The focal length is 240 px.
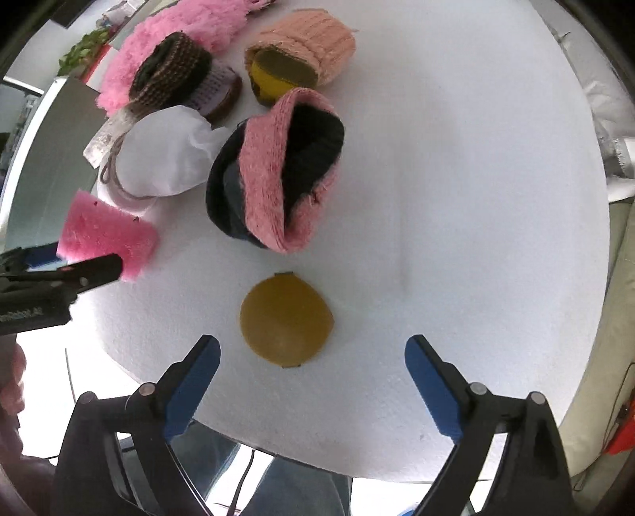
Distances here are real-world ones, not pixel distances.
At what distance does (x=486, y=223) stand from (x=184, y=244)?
20.4cm

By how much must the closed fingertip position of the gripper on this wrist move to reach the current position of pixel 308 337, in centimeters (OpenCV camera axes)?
(-0.3, 0.3, 1.1)

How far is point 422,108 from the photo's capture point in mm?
129

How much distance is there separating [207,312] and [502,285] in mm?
200

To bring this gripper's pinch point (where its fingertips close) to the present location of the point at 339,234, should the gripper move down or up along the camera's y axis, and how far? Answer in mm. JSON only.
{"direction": "up", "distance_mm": 57}

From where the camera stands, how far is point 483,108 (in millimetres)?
120

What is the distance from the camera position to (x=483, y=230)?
4.98 inches

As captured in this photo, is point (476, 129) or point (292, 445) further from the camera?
point (292, 445)

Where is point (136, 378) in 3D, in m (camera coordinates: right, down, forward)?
(-0.167, 0.103, 0.172)

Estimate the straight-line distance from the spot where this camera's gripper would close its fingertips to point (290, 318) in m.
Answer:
0.020

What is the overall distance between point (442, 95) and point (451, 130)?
0.107ft

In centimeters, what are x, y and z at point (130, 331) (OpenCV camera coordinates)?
(-16.3, 5.4, 17.0)

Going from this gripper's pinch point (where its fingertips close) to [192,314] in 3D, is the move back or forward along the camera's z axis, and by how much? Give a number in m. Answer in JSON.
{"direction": "forward", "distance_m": 0.027}

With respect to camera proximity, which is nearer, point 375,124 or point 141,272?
point 375,124

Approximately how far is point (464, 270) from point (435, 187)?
0.176 feet

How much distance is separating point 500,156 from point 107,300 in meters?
0.355

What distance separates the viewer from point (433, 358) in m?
0.083

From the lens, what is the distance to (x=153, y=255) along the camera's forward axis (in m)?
0.160

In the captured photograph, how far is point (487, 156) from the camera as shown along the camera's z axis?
12.3 centimetres

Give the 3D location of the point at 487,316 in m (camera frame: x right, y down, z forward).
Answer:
(0.115, 0.030, 0.127)

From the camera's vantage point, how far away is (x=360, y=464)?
0.144 metres

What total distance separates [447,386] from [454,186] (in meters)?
0.119

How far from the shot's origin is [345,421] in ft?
0.474

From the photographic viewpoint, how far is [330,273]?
14.2 cm

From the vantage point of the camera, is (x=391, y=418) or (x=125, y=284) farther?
(x=125, y=284)
